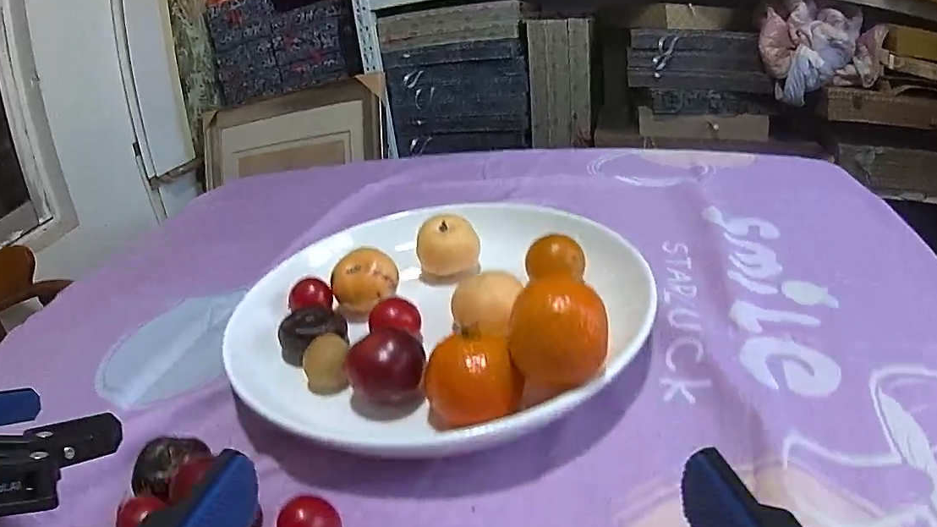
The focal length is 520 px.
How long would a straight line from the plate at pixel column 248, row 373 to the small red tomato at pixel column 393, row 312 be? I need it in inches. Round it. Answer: 4 inches.
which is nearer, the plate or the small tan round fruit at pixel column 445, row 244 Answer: The plate.
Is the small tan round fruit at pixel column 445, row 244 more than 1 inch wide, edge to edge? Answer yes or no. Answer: Yes.
